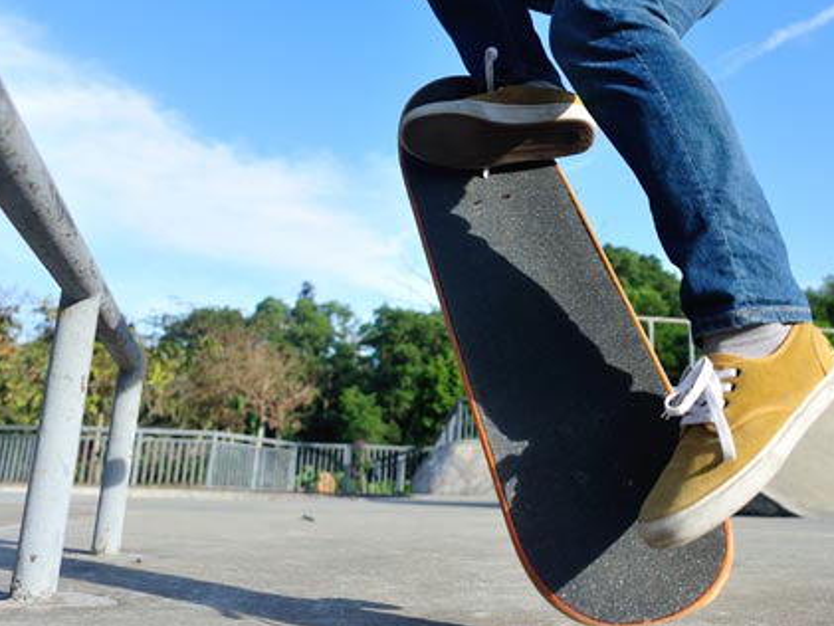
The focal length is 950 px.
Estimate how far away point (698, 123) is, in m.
0.996
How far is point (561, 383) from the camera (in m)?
1.102
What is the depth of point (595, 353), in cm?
113.9
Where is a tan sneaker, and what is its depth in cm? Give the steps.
Pixel: (737, 432)
Opposite edges: (646, 541), (823, 333)
Size in pixels = sqrt((823 - 646)**2 + (541 - 333)**2) = 273 px
Real size ~ 26.2 cm
Depth = focal length * real size / size in pixels = 950 * 26.2 / 273 = 91.2 cm
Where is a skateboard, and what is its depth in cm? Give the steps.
Pixel: (557, 387)
Opposite edges: (438, 82), (644, 625)
Size in pixels = sqrt((644 - 438)**2 + (625 - 82)**2) = 581 px
Real size ~ 67.0 cm
Depth = focal length * real size / size in pixels = 950 * 67.0 / 581 = 109.6 cm
